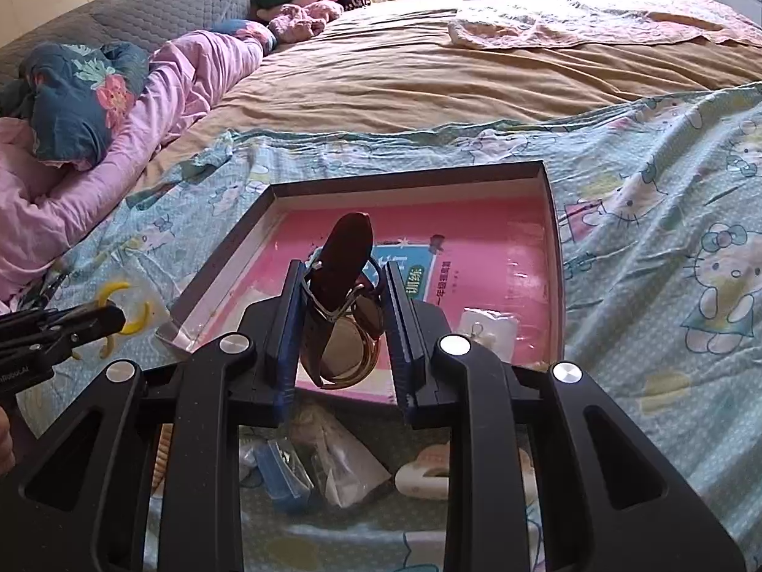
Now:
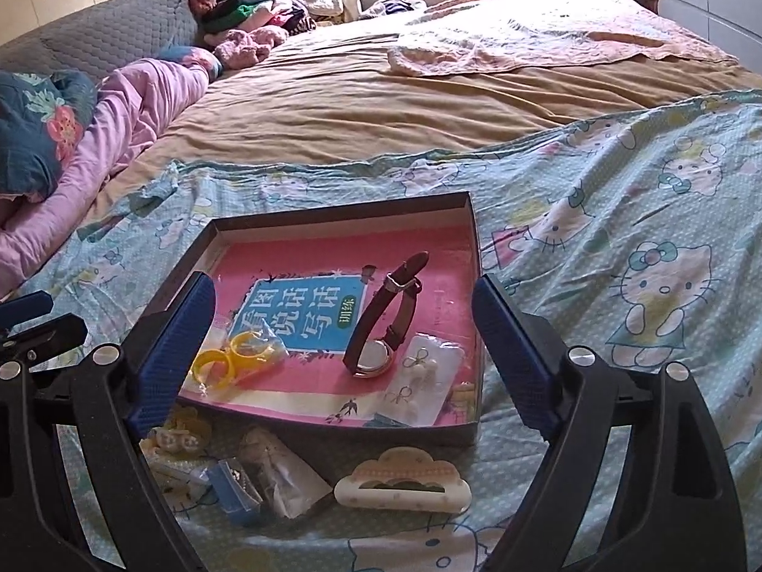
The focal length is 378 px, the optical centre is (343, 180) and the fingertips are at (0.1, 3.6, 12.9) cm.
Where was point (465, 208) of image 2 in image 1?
[538, 178]
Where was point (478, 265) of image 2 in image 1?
[555, 237]
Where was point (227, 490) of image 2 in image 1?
[275, 473]
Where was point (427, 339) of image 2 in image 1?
[481, 313]
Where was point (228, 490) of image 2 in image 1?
[276, 473]
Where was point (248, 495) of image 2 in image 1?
[298, 480]
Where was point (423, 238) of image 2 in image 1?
[493, 208]
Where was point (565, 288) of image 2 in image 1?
[642, 266]
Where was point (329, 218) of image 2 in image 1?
[394, 186]
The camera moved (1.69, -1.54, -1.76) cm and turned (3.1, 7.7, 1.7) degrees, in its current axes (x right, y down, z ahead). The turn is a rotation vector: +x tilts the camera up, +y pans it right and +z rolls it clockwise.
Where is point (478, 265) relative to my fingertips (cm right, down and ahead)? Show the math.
Match in image 1: (555, 237)
Lens distortion: too large to triangulate
Depth by eye ≈ 27.9 cm
Right of the camera ≈ 10.7 cm
Down from the camera ≈ 6.7 cm
From the fingertips = (right, down, depth) − fingertips = (10.7, 6.7, 27.9) − (0.1, 3.6, 12.9) = (10.6, 3.1, 15.0) cm
If I closed now, would that point be between the fingertips? no
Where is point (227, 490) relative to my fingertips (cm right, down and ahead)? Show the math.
Match in image 1: (275, 473)
Lens distortion: too large to triangulate
Depth by eye ≈ 16.4 cm
Right of the camera ≈ -7.1 cm
Down from the camera ≈ 19.0 cm
From the fingertips = (right, down, depth) − fingertips = (-7.1, 19.0, 16.4) − (0.1, 3.6, 12.9) = (-7.2, 15.4, 3.5) cm
If I closed now, would that point be between the fingertips? no
